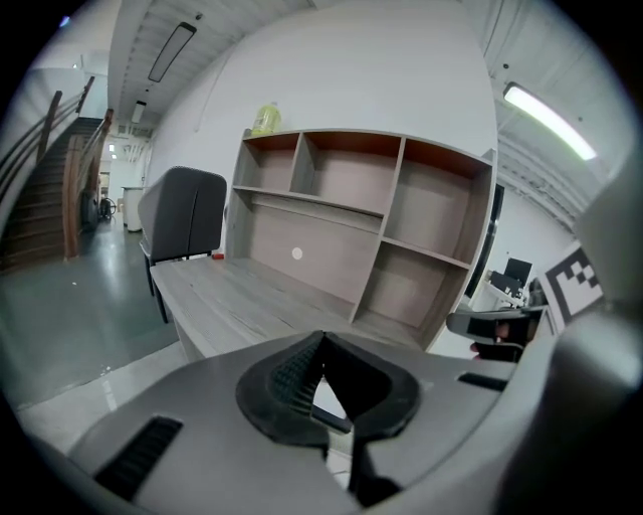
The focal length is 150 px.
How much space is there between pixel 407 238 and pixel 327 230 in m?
0.284

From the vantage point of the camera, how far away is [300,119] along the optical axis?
20.54 inches

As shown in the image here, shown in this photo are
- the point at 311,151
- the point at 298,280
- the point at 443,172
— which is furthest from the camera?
the point at 298,280

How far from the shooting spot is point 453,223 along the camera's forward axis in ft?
1.264

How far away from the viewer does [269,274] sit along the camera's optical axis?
0.633 m

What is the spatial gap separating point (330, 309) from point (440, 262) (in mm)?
399

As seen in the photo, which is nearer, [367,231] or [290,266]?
[367,231]

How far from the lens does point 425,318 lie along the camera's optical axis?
0.448m

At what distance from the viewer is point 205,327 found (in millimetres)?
283

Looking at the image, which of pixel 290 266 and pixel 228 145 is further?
pixel 228 145

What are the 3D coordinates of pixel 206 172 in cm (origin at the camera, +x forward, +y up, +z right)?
(51.5, 36.8, -49.3)

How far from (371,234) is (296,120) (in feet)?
1.957

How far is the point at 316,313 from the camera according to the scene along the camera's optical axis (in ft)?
1.490

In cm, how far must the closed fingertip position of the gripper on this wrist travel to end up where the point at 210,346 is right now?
29.8

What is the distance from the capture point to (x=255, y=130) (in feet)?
1.551

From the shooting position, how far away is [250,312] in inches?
15.03

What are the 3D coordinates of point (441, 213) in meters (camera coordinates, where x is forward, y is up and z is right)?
(0.397, 0.138, 0.383)

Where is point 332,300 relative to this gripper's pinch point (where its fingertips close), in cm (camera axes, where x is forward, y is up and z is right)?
(44.1, -10.7, 3.5)

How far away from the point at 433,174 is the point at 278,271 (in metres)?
0.715

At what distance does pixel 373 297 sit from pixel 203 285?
0.591 meters

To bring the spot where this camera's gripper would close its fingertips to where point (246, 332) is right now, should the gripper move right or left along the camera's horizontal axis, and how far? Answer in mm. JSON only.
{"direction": "left", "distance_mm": 180}

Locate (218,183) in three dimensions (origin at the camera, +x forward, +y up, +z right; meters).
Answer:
(0.591, 0.345, -0.477)

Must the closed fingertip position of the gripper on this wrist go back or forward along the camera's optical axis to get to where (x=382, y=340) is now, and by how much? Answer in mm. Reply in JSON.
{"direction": "forward", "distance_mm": 275}

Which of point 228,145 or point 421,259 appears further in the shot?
point 228,145

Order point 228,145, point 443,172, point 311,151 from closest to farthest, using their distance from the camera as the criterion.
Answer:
point 443,172
point 311,151
point 228,145

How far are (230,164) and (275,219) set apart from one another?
1.702 feet

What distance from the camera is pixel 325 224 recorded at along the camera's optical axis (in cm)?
56.1
